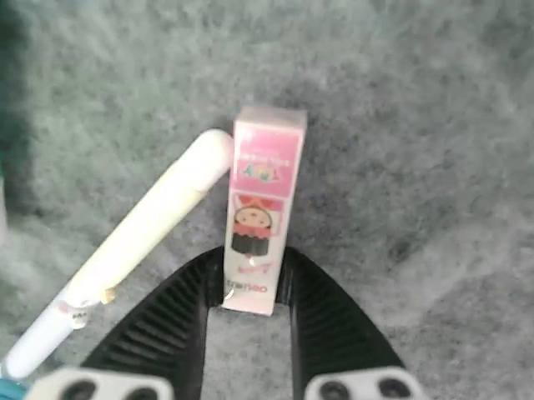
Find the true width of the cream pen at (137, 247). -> 1.2 cm
